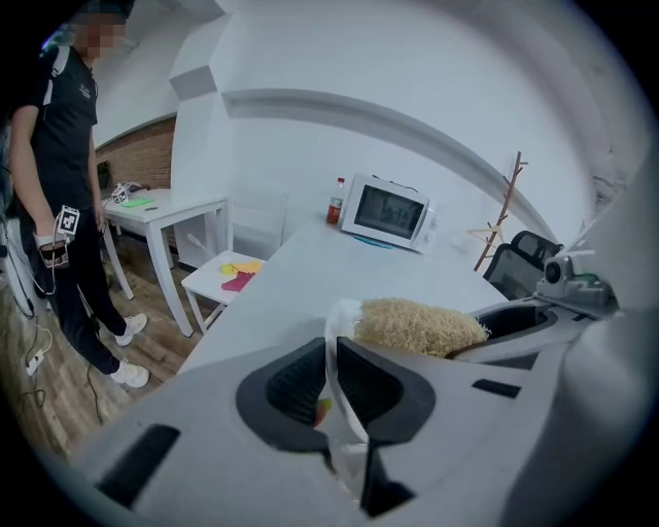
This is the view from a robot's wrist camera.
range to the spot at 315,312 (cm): 23.6
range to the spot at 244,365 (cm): 13.9
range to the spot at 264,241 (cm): 111.6
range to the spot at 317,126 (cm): 81.0
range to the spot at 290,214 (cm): 106.4
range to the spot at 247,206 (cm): 79.7
